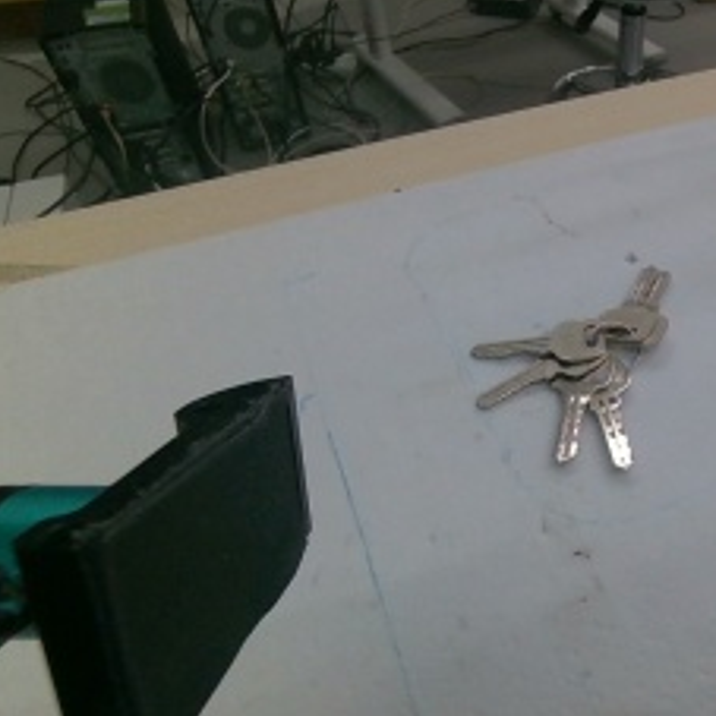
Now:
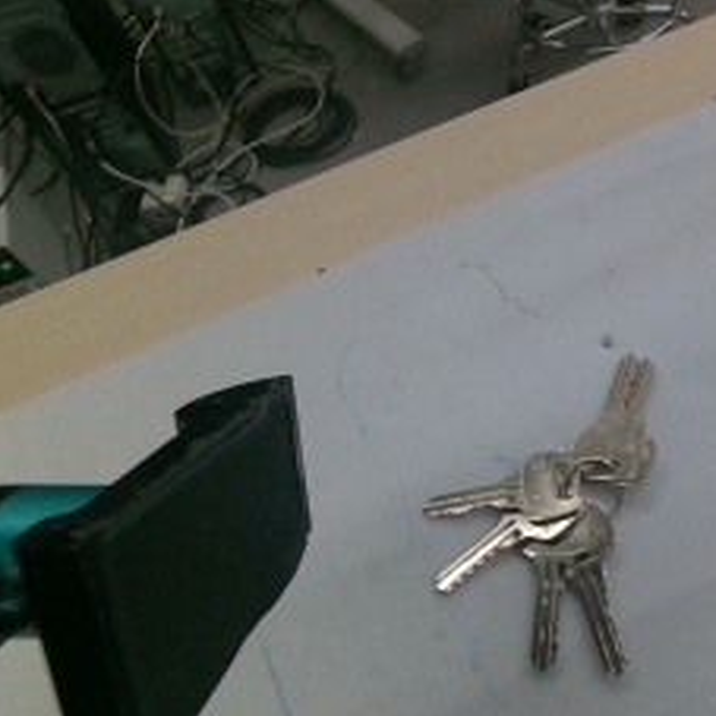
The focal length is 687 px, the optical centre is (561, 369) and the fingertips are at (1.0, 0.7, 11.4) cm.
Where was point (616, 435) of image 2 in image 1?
[636, 313]
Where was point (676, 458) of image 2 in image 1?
[684, 339]
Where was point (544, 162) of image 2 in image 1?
[586, 142]
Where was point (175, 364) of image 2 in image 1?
[268, 241]
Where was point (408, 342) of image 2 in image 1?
[466, 242]
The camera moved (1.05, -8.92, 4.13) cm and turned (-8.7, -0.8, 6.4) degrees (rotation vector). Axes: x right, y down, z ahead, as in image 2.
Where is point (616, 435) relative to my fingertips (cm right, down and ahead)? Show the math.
Same point in image 1: (636, 313)
Lens distortion: small
Without the rotation = (636, 313) rotated by (8.7, 0.8, -6.4) degrees = (635, 197)
Shift in y = 197 - 435 = -238 px
Pixels from centre = 197 - 369 = -172 px
Depth = (focal length * move down - pixels from centre * move ahead) / shift = (687 * (-8.92) - (-172) * 4.13) / (-238) = (-6128.04 - (-710.36)) / (-238) = -5417.68 / (-238) = 22.8 cm
Right of the camera = (x - centre x) * depth / focal length = (616 - 561) * 22.8 / 687 = 1.8 cm
Down from the camera = (y - centre y) * depth / focal length = (435 - 369) * 22.8 / 687 = 2.2 cm
Offset = (right, down, depth) - fingertips = (1.8, 2.2, 22.8) - (1.0, 0.7, 11.4) = (0.8, 1.5, 11.4) cm
Between the fingers? no
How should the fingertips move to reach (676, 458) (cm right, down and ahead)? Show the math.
Same point in image 1: (684, 339)
Lens distortion: small
Without the rotation = (684, 339) rotated by (8.7, 0.8, -6.4) degrees = (686, 218)
Shift in y = 218 - 458 = -240 px
Pixels from centre = 218 - 369 = -151 px
Depth = (focal length * move down - pixels from centre * move ahead) / shift = (687 * (-8.92) - (-151) * 4.13) / (-240) = (-6128.04 - (-623.63)) / (-240) = -5504.41 / (-240) = 22.9 cm
Right of the camera = (x - centre x) * depth / focal length = (676 - 561) * 22.9 / 687 = 3.8 cm
Down from the camera = (y - centre y) * depth / focal length = (458 - 369) * 22.9 / 687 = 3.0 cm
Offset = (right, down, depth) - fingertips = (3.8, 3.0, 22.9) - (1.0, 0.7, 11.4) = (2.8, 2.3, 11.5) cm
Between the fingers? no
